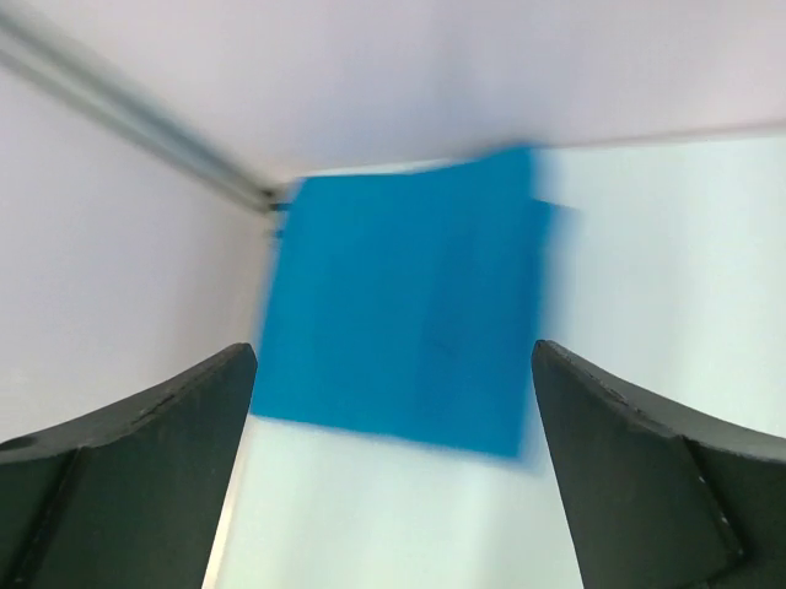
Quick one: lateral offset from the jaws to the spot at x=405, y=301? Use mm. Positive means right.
9

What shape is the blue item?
The blue item is roughly rectangular.

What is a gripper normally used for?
A gripper is normally used for grasping and holding objects.

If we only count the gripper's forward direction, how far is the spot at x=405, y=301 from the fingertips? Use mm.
143

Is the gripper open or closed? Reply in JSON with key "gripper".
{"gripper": "open"}

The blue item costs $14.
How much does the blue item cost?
The blue item costs $14.

